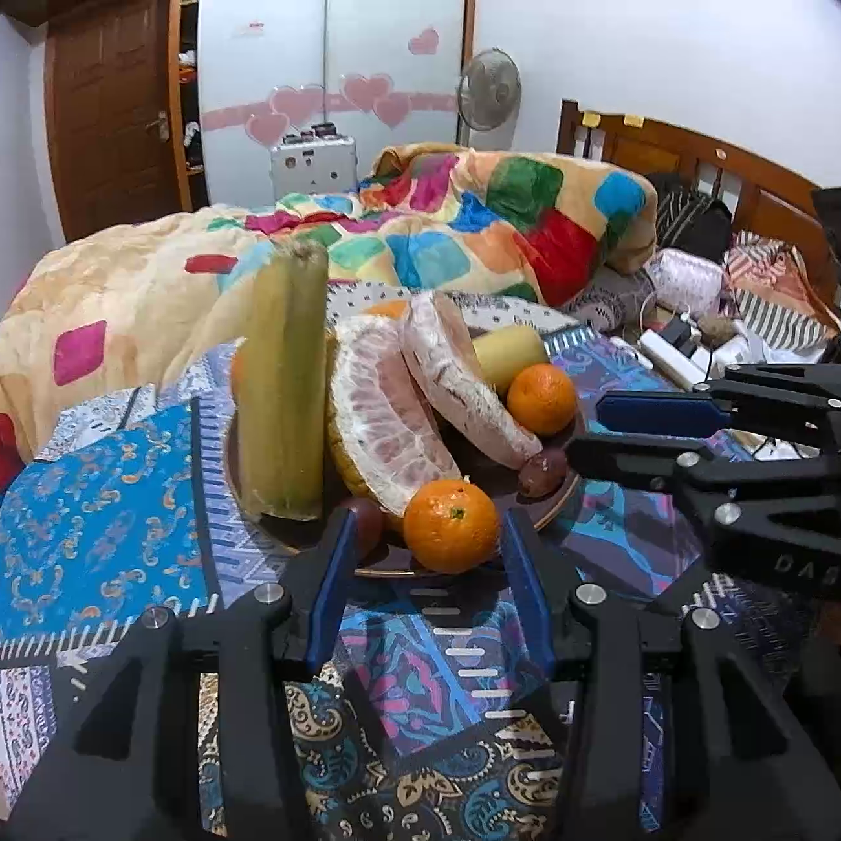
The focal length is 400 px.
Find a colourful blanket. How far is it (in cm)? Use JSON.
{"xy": [463, 240], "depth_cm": 58.0}
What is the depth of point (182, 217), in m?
0.71
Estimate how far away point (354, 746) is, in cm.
10.4
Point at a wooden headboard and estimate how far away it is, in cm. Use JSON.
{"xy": [722, 167], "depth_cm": 82.3}
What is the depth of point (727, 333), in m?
0.65
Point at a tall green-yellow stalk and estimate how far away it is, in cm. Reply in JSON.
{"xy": [282, 389], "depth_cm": 14.2}
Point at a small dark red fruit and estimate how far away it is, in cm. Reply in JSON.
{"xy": [541, 468], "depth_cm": 17.0}
